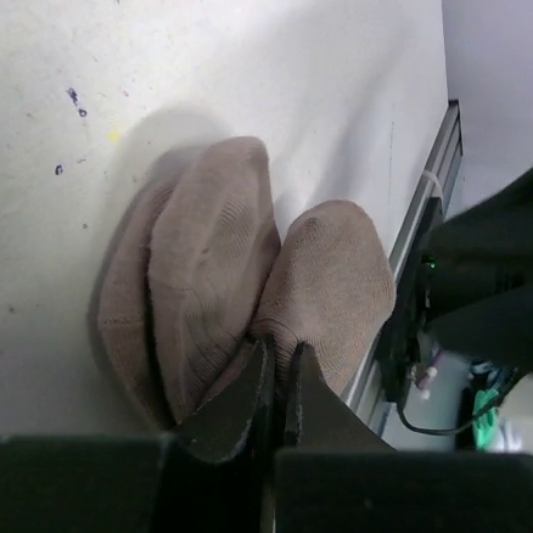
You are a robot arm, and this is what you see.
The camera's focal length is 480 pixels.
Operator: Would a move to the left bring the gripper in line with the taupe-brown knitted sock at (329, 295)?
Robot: no
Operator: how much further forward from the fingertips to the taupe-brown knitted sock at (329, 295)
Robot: 0.7 in
